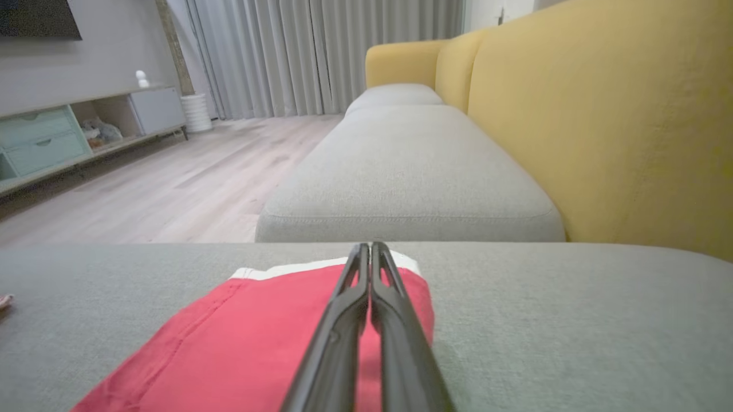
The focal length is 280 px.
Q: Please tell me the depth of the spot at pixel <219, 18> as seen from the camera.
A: It's roughly 300 cm from the lens.
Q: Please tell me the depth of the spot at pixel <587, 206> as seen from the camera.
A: It's roughly 45 cm from the lens.
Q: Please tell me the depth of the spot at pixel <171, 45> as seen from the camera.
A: It's roughly 257 cm from the lens.
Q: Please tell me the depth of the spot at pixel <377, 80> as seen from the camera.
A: It's roughly 247 cm from the lens.
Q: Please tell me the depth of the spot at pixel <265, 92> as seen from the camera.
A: It's roughly 335 cm from the lens.
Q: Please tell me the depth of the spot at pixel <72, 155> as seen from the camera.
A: It's roughly 168 cm from the lens.
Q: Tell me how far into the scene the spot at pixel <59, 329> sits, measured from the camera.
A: I'd say 23 cm.
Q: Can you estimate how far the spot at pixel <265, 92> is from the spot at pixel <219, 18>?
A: About 86 cm.
